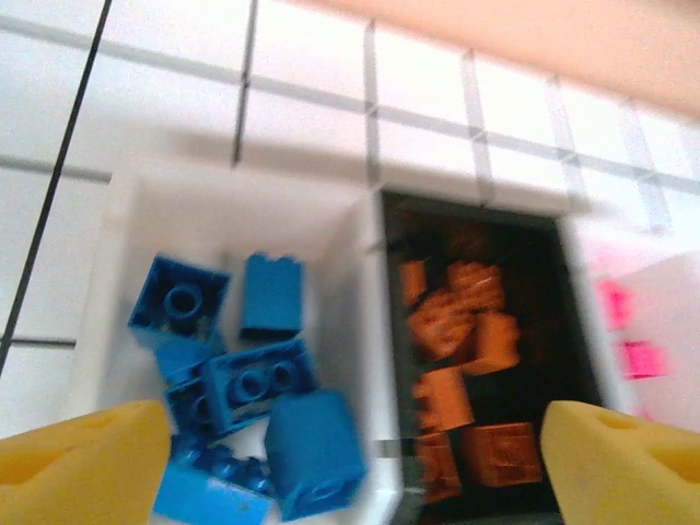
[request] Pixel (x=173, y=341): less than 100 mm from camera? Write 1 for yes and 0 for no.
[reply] 0
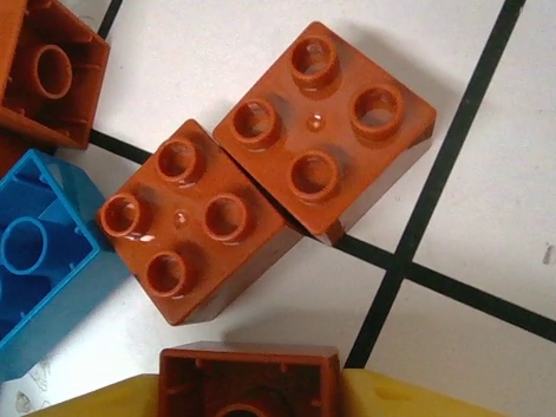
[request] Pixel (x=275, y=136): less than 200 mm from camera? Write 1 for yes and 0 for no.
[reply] 1
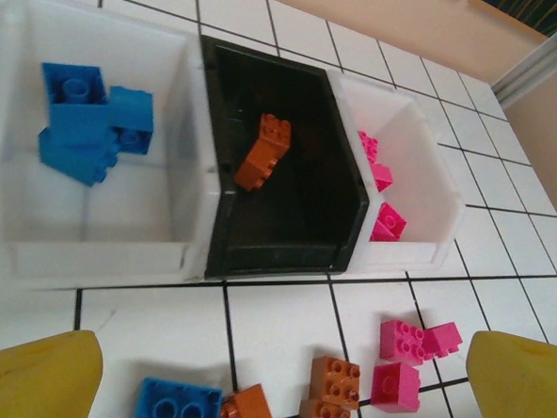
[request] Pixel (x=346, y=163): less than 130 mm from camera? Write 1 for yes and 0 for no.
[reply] 0
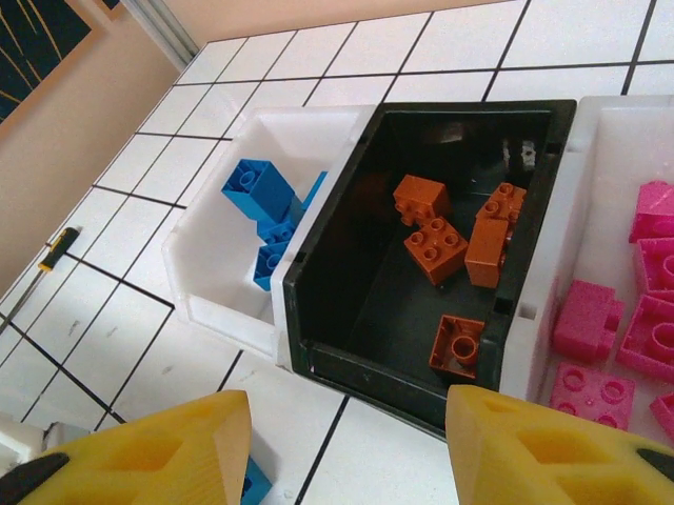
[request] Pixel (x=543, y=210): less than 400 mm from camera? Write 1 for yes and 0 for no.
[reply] 1
